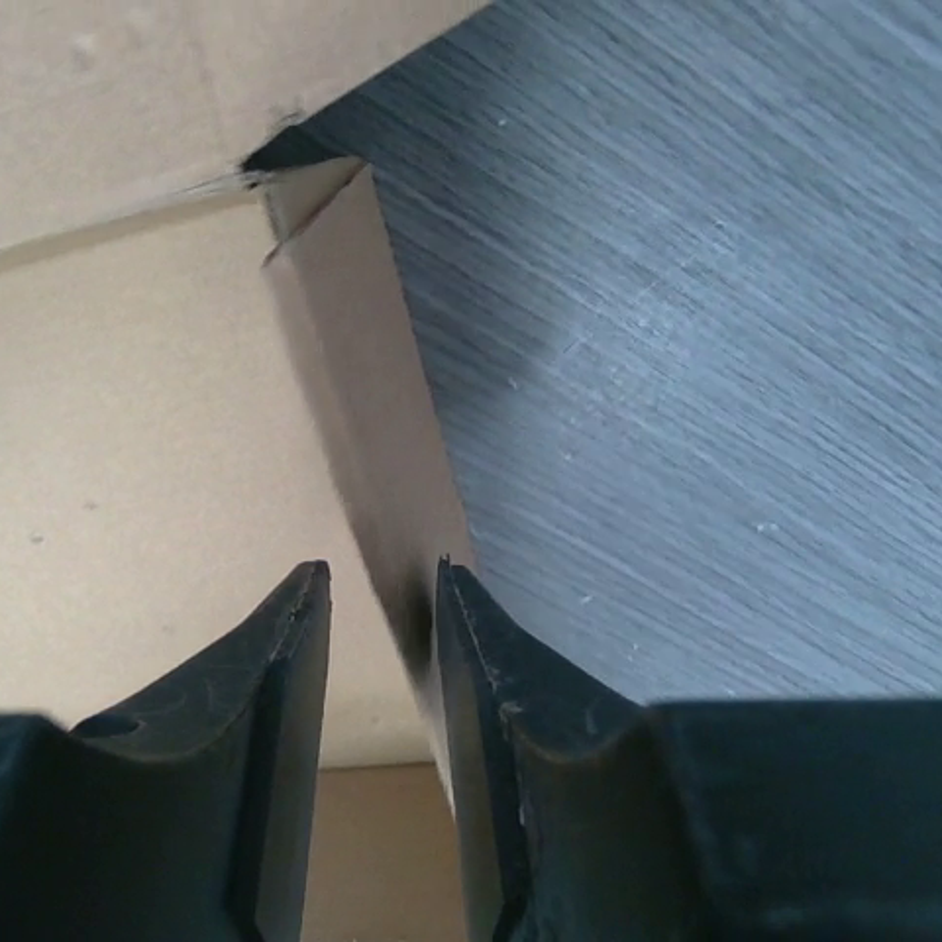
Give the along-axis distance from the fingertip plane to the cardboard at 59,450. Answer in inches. 2.1in
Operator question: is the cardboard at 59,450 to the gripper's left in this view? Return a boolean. True
